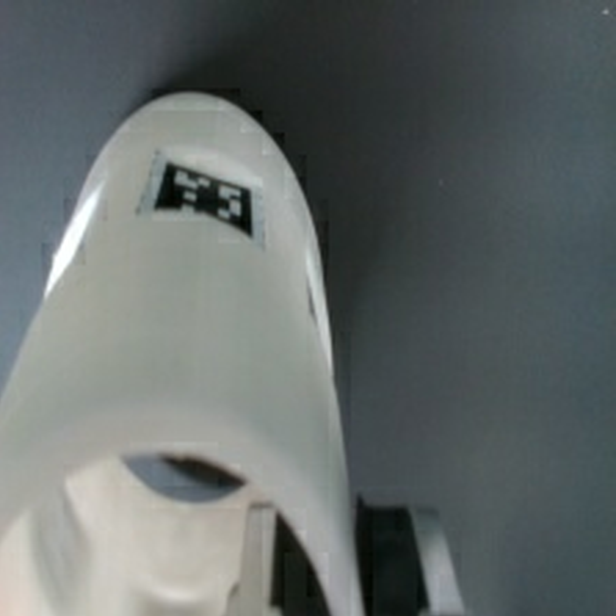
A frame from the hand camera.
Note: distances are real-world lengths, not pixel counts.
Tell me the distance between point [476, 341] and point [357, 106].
About 68 millimeters
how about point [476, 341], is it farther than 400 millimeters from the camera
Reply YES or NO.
NO
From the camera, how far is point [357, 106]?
About 149 millimeters
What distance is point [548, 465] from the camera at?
About 177 millimeters
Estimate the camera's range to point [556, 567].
About 186 millimeters
